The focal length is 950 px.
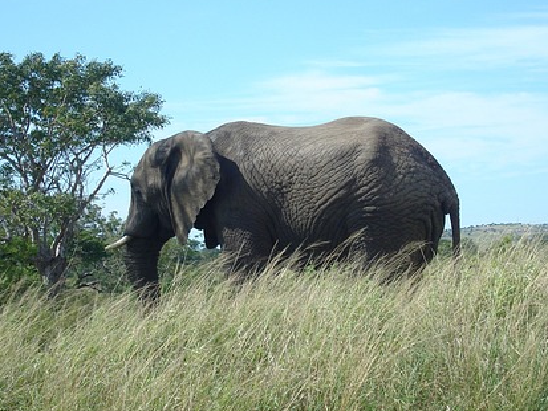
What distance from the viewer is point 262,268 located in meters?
10.4

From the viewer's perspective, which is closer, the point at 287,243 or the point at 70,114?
the point at 287,243

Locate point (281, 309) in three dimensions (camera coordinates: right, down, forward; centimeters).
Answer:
(6, 73, 668)

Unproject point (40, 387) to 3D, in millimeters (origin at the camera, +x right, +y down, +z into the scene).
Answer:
(-1372, 1073, 5626)

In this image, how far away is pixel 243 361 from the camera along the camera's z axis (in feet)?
18.8

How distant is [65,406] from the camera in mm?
5085

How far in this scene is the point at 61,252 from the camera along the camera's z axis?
646 inches

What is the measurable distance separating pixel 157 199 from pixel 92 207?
5.85 metres

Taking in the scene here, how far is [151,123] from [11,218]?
335 cm

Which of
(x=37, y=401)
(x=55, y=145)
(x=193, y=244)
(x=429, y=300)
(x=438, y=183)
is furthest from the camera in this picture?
(x=55, y=145)

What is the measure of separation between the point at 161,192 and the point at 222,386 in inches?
250

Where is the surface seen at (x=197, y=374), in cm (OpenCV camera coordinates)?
(-44, 96, 541)

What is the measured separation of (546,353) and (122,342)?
2.61m

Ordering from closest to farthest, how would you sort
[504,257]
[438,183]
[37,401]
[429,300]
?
[37,401] < [429,300] < [504,257] < [438,183]

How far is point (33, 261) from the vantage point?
1571 centimetres

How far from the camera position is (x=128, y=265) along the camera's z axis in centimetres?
1176

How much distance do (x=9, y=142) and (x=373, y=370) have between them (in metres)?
13.1

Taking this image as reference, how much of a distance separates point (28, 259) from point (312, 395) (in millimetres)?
10839

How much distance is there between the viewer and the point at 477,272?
773 centimetres

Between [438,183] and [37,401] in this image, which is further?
[438,183]

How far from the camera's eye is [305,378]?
5.32 m

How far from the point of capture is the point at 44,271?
15959 mm
